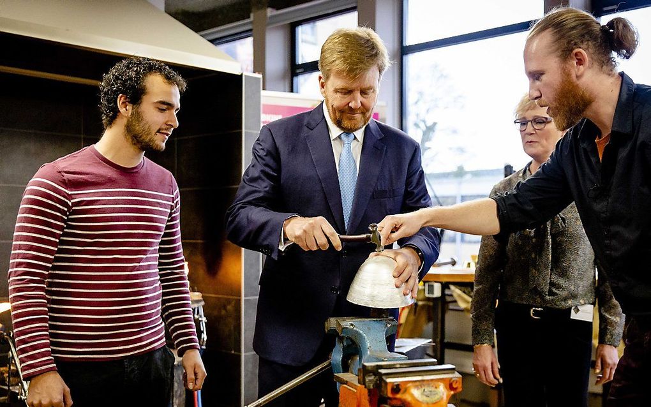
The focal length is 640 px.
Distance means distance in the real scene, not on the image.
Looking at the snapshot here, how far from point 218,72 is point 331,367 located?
10.8ft

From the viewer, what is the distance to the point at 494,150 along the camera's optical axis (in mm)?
5562

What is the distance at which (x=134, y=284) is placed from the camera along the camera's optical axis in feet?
6.93

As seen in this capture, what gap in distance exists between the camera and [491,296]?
8.45 feet

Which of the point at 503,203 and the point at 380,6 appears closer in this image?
the point at 503,203

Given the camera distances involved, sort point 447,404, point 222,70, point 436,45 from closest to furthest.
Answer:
point 447,404 < point 222,70 < point 436,45

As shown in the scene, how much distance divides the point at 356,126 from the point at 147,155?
362 centimetres

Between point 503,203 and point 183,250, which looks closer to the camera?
point 503,203

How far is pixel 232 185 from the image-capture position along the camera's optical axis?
4660 mm

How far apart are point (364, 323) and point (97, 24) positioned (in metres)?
3.16

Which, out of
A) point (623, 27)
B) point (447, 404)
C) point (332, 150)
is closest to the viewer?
point (447, 404)

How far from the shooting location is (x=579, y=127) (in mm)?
1888

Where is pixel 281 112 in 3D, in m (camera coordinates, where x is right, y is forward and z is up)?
(-0.34, 4.96, 0.70)

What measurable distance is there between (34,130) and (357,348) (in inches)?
160

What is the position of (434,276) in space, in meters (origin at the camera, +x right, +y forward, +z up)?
(0.74, 4.36, -0.50)

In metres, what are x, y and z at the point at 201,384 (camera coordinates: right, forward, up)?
(-0.45, 2.31, -0.65)

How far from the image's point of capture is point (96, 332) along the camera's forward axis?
6.62ft

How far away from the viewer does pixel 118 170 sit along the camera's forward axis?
215 cm

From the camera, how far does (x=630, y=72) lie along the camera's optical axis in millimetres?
4734

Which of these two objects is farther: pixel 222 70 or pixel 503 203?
pixel 222 70

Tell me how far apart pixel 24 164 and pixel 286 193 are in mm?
3524

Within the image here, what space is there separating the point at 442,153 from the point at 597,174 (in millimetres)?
4173

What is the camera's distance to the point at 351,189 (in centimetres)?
203
